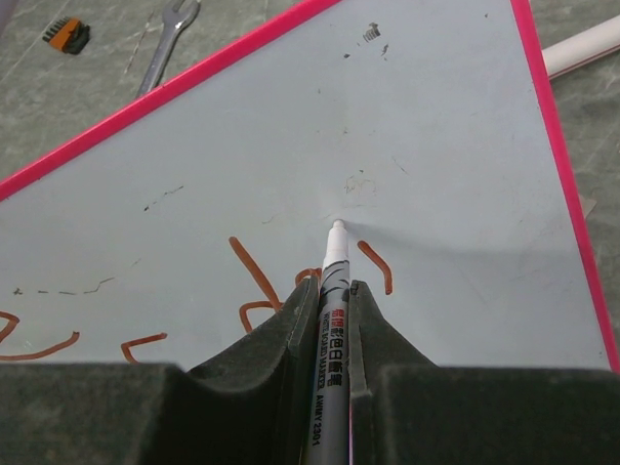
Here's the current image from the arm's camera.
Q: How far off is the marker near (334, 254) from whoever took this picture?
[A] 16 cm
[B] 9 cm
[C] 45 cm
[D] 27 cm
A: [A] 16 cm
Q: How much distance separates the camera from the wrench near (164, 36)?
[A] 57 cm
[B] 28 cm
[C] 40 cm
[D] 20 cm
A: [A] 57 cm
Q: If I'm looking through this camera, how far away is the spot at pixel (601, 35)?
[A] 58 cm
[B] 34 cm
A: [B] 34 cm
